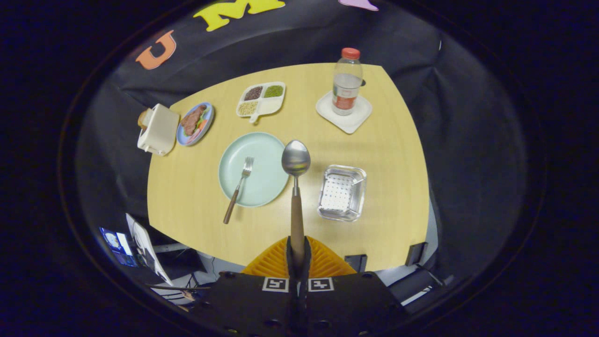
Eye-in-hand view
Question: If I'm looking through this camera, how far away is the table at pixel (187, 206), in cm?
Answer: Looks like 38.0 centimeters.

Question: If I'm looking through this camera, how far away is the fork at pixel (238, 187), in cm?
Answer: Looks like 34.1 centimeters.

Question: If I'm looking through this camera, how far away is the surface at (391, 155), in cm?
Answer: Looks like 33.0 centimeters.

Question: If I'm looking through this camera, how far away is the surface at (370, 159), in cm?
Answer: Looks like 33.7 centimeters.

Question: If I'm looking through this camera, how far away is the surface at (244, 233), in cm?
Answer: Looks like 33.8 centimeters.

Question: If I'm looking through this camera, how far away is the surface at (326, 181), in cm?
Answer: Looks like 33.0 centimeters.

